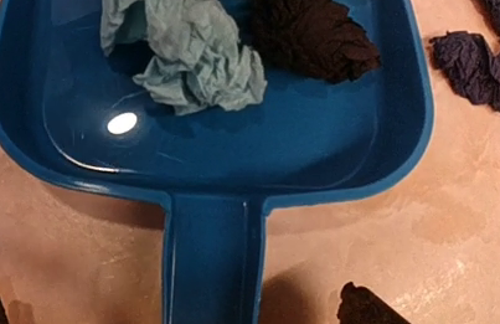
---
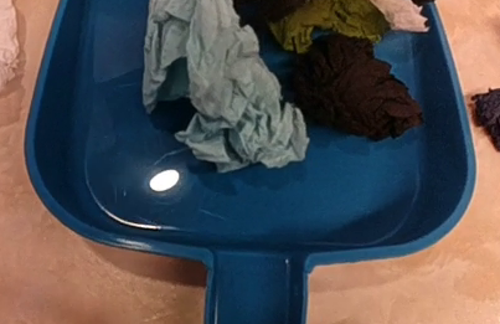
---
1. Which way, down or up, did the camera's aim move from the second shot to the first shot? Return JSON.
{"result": "down"}
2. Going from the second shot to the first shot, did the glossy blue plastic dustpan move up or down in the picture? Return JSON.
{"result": "up"}
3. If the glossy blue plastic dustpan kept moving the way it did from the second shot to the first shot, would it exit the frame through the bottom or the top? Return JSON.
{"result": "the top"}
